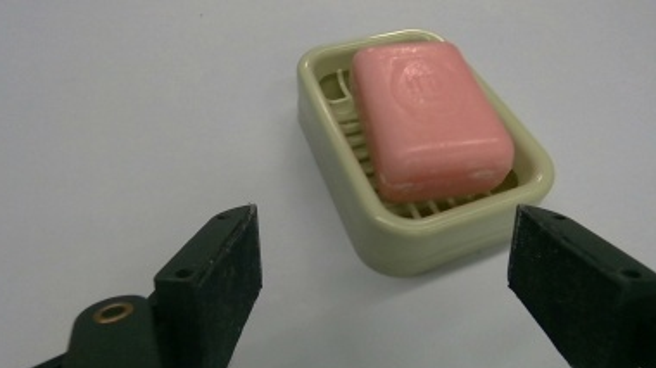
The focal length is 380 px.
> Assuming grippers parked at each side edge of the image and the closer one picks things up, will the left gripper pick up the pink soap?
No.
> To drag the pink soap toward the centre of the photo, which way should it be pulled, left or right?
Left.
